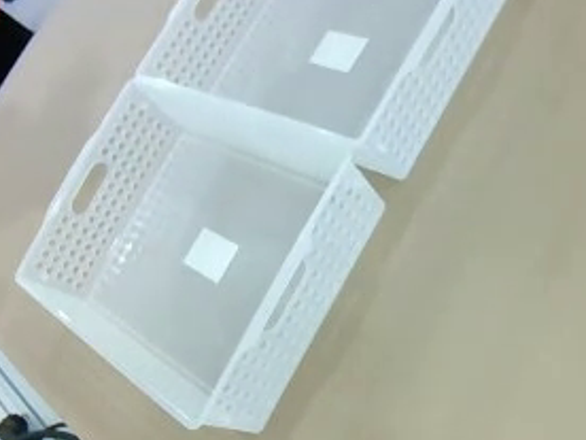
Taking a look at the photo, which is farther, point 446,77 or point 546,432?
point 446,77

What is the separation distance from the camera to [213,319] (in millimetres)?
613

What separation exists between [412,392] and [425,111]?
0.20 meters

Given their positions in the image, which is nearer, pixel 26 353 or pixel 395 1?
pixel 395 1

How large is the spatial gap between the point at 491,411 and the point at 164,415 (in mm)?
276

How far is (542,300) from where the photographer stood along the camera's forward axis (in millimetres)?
462

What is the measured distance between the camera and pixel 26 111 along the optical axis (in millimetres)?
953

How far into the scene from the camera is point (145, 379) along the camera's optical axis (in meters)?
0.54

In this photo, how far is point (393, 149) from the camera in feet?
1.77

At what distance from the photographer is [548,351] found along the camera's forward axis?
0.45 meters

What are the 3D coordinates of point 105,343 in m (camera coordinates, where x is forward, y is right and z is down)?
(0.592, -0.149, 0.095)

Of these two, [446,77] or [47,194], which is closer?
[446,77]

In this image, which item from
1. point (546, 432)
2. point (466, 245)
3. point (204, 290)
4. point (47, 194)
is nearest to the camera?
point (546, 432)

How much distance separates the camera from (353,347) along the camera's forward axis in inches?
20.81

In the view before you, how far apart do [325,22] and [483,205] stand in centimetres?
26.3

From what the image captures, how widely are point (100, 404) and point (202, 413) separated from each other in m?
0.20

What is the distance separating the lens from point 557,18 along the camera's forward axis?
54.6cm

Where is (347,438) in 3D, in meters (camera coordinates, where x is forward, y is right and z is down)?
(0.501, 0.035, 0.146)

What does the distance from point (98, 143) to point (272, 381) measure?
29.5 cm

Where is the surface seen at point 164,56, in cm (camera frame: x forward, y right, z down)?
(70.6, -12.2, -15.3)

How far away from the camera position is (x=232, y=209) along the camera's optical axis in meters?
0.65

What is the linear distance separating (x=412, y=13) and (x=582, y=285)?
0.953 feet

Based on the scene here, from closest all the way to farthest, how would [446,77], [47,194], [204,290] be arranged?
[446,77]
[204,290]
[47,194]
